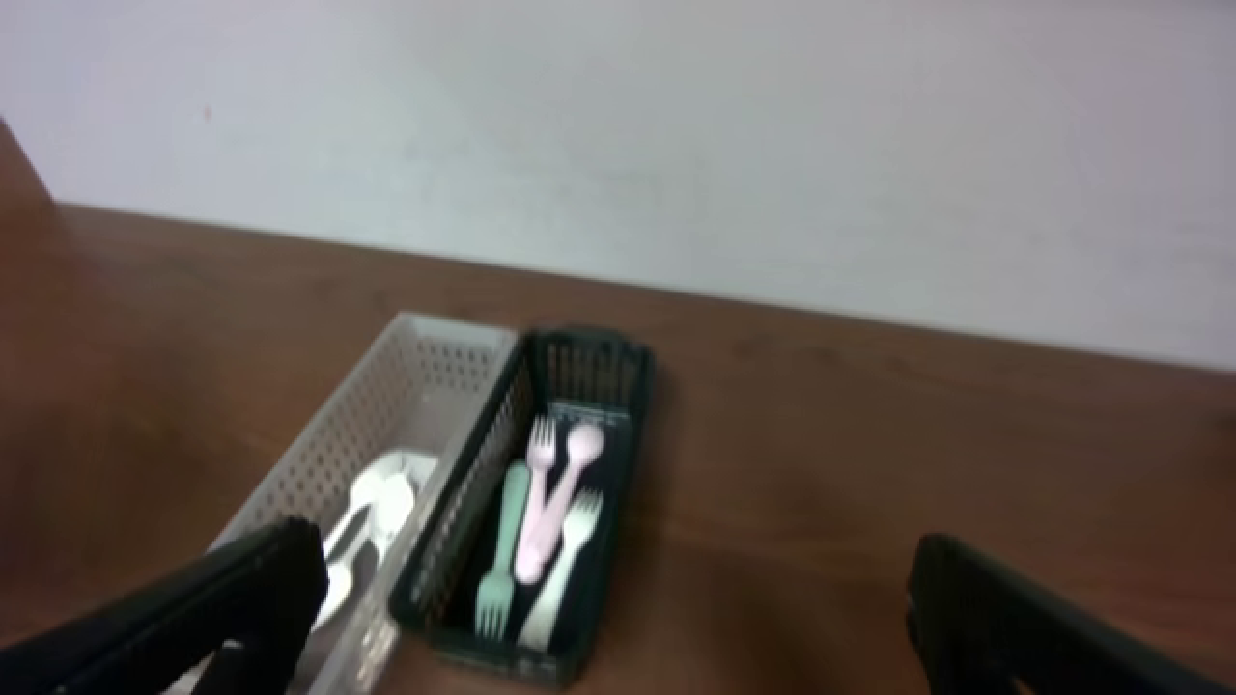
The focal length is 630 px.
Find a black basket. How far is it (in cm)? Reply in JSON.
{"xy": [576, 377], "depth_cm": 60.8}
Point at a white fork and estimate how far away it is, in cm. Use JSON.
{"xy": [586, 508], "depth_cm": 52.5}
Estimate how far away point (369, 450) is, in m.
0.564
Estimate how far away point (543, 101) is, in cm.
66.4
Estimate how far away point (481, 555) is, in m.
0.505
